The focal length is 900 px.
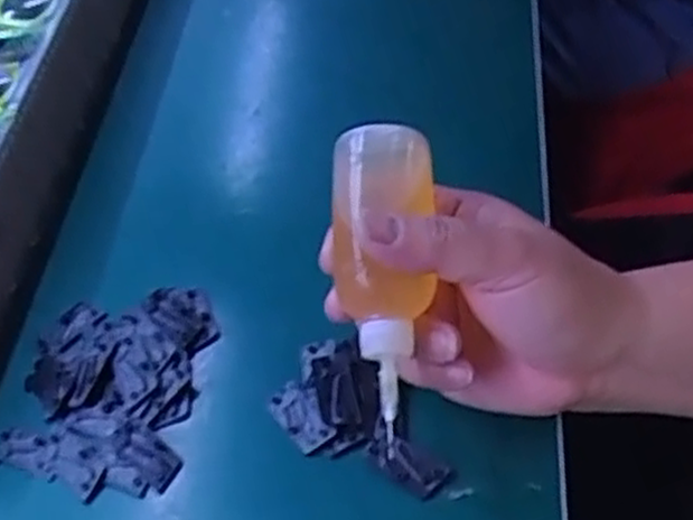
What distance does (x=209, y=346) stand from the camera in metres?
0.429

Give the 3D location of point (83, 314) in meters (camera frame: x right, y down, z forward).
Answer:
(-0.129, 0.027, 0.448)

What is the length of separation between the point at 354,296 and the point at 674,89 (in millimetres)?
637

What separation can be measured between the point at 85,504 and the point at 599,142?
636 mm

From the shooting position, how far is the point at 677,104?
871 millimetres

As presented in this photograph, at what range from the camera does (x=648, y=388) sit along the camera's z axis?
1.198 ft

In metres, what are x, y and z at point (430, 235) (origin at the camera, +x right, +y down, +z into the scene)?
(0.030, -0.009, 0.323)

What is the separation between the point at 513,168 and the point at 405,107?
33.5 centimetres

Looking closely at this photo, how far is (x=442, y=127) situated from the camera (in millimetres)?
1227

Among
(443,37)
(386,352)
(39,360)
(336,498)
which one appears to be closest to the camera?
(386,352)

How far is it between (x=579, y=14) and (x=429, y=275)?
1.615 ft

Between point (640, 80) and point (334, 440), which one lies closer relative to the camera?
point (334, 440)

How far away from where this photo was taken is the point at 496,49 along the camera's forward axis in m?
1.208

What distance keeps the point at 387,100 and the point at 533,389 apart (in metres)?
0.791

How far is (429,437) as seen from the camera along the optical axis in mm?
374

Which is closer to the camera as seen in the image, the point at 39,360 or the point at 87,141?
the point at 39,360

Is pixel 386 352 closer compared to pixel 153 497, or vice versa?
pixel 386 352

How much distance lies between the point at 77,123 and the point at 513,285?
0.315 metres

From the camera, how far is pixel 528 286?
0.328 m

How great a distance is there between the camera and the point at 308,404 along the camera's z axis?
1.300 ft

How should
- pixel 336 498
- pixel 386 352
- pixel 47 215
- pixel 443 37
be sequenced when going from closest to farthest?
pixel 386 352 → pixel 336 498 → pixel 47 215 → pixel 443 37

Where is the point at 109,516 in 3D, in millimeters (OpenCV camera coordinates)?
(-99, 107, 384)

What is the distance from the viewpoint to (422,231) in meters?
0.324
